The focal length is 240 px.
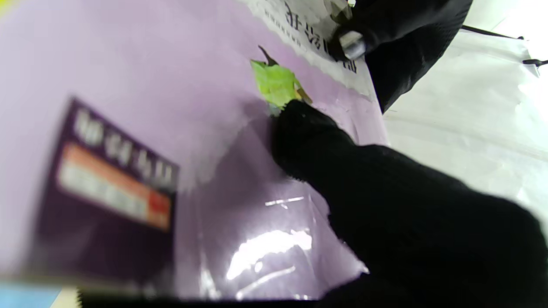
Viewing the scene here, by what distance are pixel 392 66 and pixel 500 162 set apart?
2.209 ft

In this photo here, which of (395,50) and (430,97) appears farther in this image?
(430,97)

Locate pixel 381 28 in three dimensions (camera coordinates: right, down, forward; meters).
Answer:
(0.059, -0.069, 0.134)

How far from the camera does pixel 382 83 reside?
0.183 m

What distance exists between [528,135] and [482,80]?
20.9 cm

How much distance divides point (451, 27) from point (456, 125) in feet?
2.112

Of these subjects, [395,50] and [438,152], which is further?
[438,152]

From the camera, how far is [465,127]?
26.60 inches

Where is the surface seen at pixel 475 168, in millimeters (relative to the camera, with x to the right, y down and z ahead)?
(509, 36, 625)

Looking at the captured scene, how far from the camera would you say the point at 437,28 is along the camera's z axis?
0.158m

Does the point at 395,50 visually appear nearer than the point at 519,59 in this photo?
Yes

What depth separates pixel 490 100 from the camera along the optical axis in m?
0.727

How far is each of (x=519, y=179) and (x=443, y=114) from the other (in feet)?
0.760

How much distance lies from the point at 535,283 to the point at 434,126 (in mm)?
752

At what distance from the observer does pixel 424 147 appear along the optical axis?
2.120ft

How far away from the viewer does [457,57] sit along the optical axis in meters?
0.822

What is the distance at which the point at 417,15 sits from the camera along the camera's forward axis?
0.133 m

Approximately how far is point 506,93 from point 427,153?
14.39 inches

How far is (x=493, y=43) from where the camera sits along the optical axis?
2.824 feet

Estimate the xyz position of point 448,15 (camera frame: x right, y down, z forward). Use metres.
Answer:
(0.107, -0.085, 0.150)

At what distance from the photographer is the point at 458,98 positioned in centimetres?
72.9
